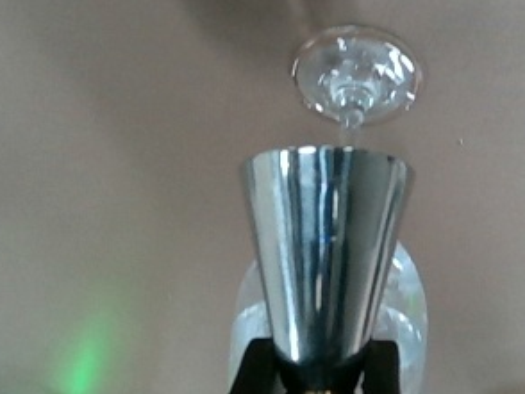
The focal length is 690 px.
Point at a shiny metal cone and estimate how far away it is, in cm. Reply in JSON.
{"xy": [325, 205], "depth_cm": 14.6}
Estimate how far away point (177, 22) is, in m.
0.345
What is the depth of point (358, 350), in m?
0.145
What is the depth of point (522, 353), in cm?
60.5
